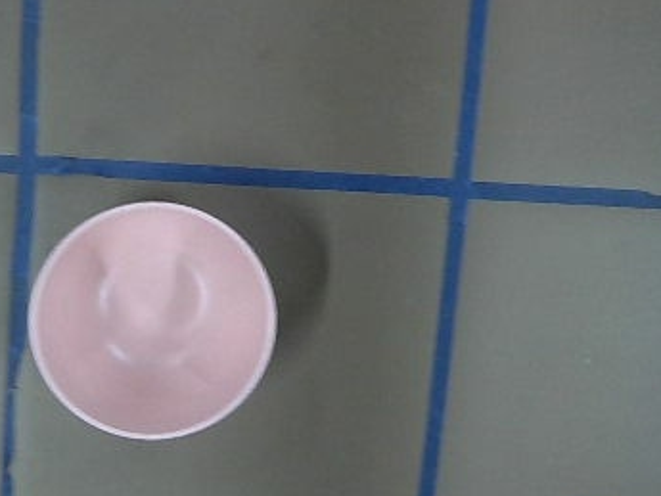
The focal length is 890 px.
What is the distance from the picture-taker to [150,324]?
48.5cm

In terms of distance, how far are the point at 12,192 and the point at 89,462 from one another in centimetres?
15.8

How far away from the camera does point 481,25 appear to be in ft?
1.588

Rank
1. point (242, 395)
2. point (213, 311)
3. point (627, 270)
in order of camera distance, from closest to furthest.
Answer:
point (242, 395) → point (213, 311) → point (627, 270)

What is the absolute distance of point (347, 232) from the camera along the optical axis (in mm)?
493

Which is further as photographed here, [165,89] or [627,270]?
[627,270]

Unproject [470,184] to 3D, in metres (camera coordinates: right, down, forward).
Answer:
(0.076, -0.035, 0.498)

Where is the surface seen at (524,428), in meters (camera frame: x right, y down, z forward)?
(0.109, 0.102, 0.528)

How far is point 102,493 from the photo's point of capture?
498 millimetres

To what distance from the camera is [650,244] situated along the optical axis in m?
0.520

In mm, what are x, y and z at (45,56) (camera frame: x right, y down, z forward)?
(-150, -101, 451)

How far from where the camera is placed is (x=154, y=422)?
0.452m

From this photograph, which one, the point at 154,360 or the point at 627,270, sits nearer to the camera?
the point at 154,360

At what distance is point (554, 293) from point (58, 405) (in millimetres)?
284

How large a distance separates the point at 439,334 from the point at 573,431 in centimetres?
9.8

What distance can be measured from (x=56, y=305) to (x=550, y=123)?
0.282m

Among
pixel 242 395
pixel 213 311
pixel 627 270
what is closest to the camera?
pixel 242 395

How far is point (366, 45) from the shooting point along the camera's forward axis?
1.564ft

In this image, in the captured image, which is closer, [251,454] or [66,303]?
[66,303]

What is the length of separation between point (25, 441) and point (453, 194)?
10.78 inches

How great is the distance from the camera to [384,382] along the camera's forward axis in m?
0.511

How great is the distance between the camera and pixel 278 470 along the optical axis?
1.676 ft

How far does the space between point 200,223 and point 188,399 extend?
0.094 meters
